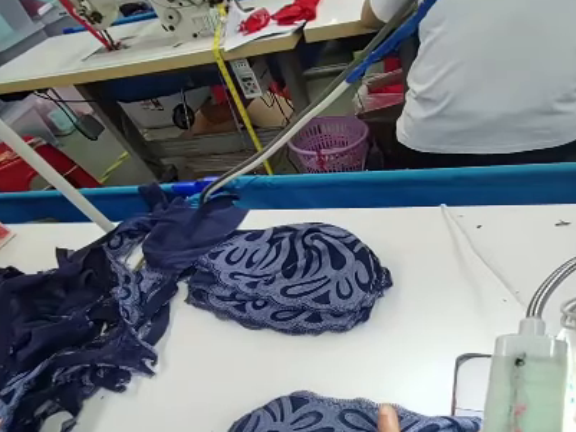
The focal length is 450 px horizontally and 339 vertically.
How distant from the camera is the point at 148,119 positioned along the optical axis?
2.878 metres

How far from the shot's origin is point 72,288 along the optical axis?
503 millimetres

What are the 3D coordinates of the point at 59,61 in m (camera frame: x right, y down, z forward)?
(-0.748, -0.642, 1.713)

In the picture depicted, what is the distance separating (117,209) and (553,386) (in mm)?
732

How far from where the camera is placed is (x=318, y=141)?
1797 mm

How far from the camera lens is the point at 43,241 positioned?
709mm

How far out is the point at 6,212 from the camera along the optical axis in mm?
902

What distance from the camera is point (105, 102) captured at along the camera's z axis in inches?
76.40

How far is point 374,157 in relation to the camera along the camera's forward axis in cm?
200.5

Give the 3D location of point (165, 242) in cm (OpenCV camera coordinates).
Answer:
(-15.6, 4.8, 58.6)

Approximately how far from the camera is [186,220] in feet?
2.051

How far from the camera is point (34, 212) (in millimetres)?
901

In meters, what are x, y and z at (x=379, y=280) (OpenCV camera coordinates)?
(0.089, 0.083, 0.427)
